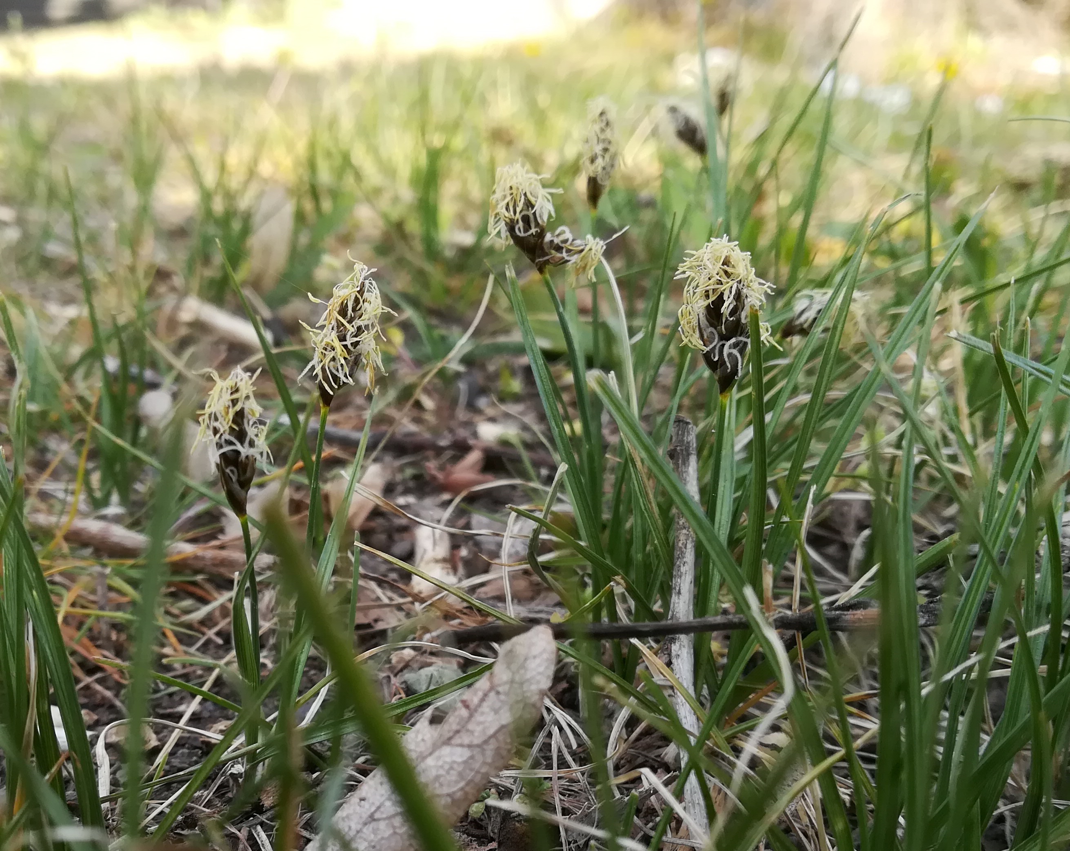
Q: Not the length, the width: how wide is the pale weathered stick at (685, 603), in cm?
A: 0.3
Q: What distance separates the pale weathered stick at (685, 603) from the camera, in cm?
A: 14.6
